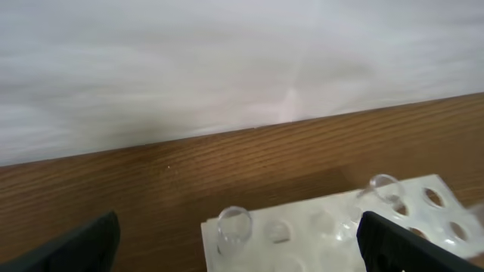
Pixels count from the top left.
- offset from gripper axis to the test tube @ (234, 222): 0.1 inches left; 1.7 inches down.
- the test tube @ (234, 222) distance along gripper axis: 1.7 inches.
